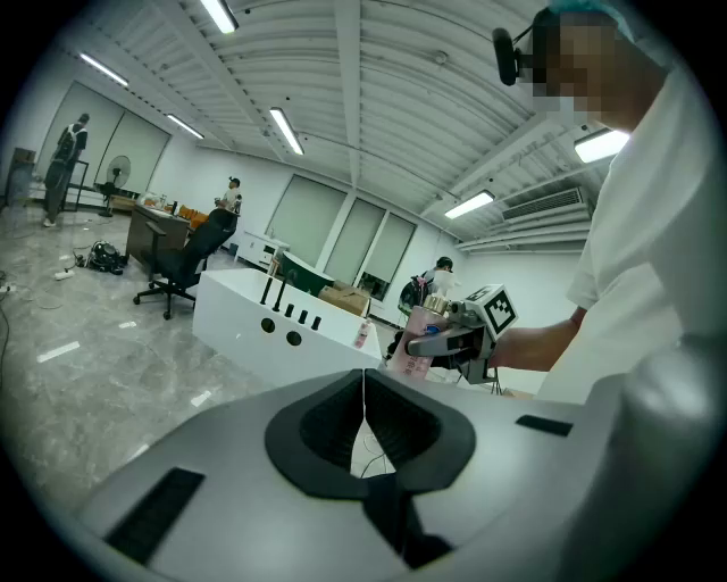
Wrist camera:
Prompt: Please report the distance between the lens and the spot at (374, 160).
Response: 2.64m

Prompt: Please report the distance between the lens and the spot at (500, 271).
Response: 2.80m

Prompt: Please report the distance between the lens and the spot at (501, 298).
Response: 0.23m

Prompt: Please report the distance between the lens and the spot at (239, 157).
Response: 3.45m

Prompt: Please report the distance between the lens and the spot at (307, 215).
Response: 3.85m

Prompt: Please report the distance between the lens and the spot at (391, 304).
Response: 4.13m

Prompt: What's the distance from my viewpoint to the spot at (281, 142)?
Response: 2.87m

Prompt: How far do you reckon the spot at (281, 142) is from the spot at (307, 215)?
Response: 1.80m

